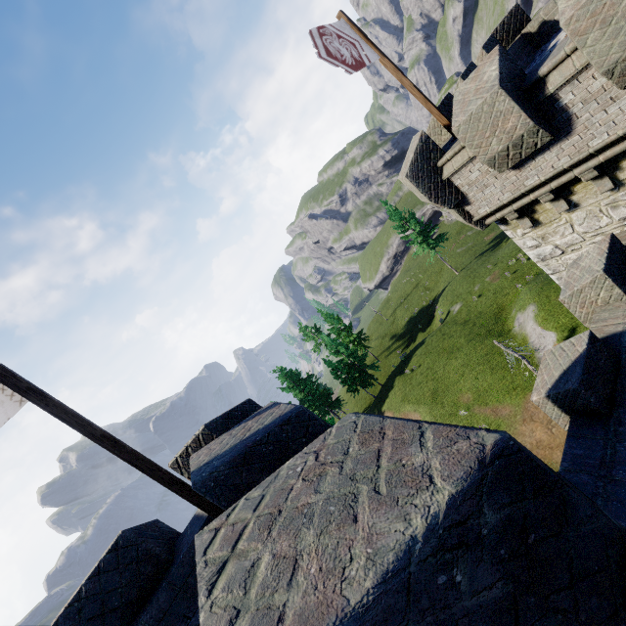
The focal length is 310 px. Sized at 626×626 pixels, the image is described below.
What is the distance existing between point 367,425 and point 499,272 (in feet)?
129

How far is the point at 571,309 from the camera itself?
8109 millimetres

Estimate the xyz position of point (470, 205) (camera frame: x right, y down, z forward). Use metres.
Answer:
(4.93, -3.34, 9.77)

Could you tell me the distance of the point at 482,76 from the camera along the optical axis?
24.1 ft

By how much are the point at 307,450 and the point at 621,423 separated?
6.72 metres

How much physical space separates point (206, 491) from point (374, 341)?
55.7m

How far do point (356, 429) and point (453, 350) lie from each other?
3321 cm

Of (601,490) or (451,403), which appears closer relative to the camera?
(601,490)

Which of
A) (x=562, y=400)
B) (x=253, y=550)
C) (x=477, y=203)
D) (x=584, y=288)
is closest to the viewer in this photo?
(x=253, y=550)

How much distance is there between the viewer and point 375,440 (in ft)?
5.88

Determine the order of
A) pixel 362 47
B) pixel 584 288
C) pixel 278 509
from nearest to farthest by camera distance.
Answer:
1. pixel 278 509
2. pixel 584 288
3. pixel 362 47

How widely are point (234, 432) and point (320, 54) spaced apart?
8.13 meters

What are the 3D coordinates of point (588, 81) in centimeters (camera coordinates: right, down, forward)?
(559, -470, 636)

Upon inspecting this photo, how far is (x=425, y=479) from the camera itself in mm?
1254

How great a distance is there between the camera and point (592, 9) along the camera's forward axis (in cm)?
531

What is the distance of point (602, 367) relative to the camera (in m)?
6.11

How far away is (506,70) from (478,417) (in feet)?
78.7

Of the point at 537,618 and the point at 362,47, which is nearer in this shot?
the point at 537,618

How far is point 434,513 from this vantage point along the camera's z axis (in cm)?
109

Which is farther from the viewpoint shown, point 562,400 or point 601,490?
point 562,400

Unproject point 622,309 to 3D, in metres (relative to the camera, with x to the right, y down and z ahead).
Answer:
(6.99, -0.08, 7.07)

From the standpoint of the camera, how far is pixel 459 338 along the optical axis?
107ft

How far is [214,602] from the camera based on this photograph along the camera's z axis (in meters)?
1.25
